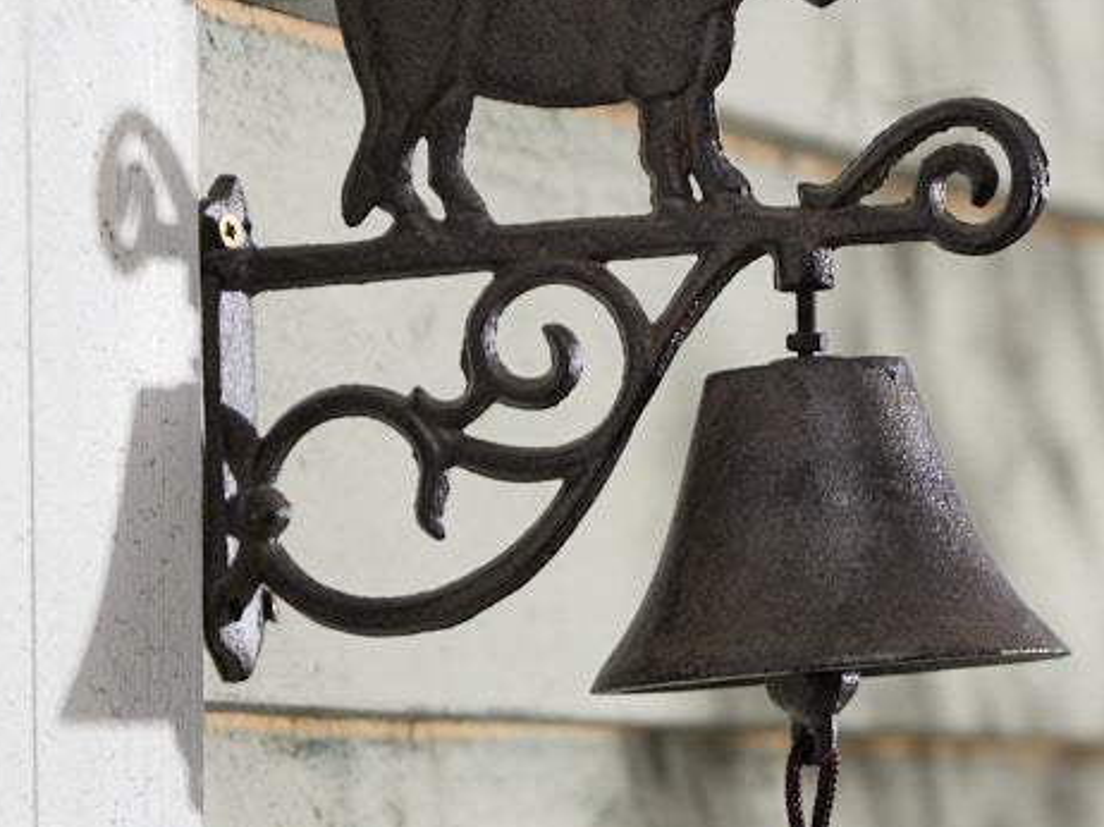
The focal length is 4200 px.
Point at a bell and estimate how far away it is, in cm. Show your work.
Position in the image: (818, 543)
Edge pixels: (655, 572), (971, 524)
Size in the image = sqrt((971 - 655)^2 + (572 - 524)^2) = 320 px
Actual size ≈ 7.1 cm
Distance = focal length * actual size / size in the image = 4200 * 7.1 / 320 = 93.2 cm
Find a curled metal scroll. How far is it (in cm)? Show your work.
Position in the image: (495, 386)
Edge pixels: (209, 507), (1026, 127)
Size in the image = sqrt((1026 - 209)^2 + (507 - 127)^2) = 901 px
Actual size ≈ 19.8 cm
Distance = focal length * actual size / size in the image = 4200 * 19.8 / 901 = 92.3 cm
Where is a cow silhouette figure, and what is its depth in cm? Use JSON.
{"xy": [569, 22], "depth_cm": 92.7}
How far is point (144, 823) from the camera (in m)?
0.910
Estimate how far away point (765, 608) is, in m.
0.919
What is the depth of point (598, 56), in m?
0.925
